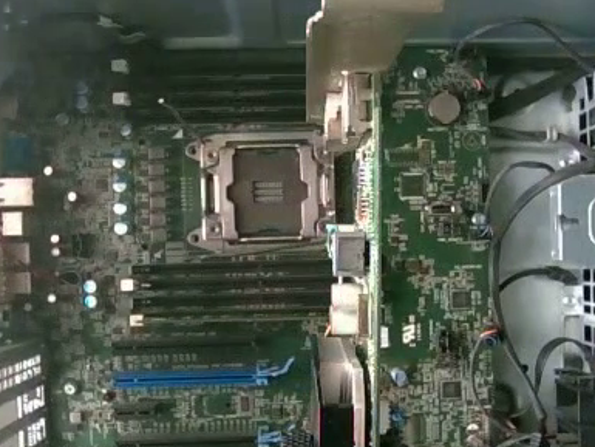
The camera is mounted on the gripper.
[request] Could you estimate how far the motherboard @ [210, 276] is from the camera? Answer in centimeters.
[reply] 38.5 centimeters
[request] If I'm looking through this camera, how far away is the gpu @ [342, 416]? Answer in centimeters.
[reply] 12.9 centimeters
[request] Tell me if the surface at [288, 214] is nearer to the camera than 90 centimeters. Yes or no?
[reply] yes
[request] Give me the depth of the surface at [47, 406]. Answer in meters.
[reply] 0.381 meters
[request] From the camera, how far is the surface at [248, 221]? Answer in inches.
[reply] 15.2 inches
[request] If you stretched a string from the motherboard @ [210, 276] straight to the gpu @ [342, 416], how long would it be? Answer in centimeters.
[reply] 26.4 centimeters
